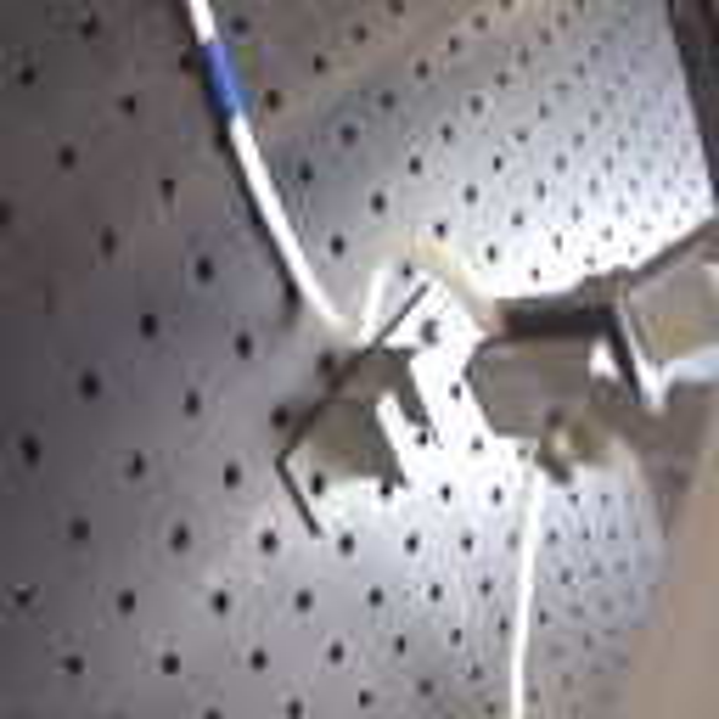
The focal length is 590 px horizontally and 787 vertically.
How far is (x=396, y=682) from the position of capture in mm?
252

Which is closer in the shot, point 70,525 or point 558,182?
point 70,525

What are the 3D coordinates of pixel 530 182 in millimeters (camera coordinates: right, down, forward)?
(88, -72, 299)

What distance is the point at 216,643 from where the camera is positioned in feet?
0.659

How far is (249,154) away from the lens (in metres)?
0.199

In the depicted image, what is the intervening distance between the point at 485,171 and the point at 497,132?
0.75 inches

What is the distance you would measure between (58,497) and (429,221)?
0.564 feet

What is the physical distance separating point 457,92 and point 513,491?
15.2cm

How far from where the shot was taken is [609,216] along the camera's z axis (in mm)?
348

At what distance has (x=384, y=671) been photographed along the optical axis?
9.76 inches

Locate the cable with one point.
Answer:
[233,120]

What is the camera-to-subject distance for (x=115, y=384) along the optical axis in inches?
7.03

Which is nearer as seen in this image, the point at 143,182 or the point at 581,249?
the point at 143,182

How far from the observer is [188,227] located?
0.192 meters

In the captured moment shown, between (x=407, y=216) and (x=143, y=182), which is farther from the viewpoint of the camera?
(x=407, y=216)

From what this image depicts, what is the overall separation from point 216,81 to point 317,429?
0.335ft

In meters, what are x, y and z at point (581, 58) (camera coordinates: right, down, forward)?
(0.133, -0.141, 0.329)

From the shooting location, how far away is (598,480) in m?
0.346
